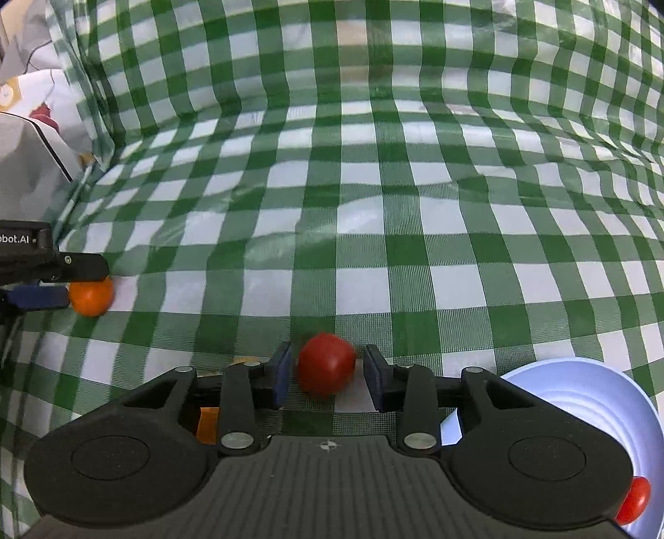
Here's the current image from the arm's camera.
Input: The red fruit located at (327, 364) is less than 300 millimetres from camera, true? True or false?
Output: true
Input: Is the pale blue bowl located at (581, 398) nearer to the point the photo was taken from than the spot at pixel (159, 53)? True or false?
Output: true
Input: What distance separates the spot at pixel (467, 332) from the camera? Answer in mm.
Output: 169 millimetres
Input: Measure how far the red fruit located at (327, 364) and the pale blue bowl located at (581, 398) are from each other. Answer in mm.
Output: 152 millimetres
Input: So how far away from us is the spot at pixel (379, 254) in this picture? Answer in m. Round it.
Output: 0.20 metres
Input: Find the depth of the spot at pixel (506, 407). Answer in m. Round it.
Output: 0.07 metres
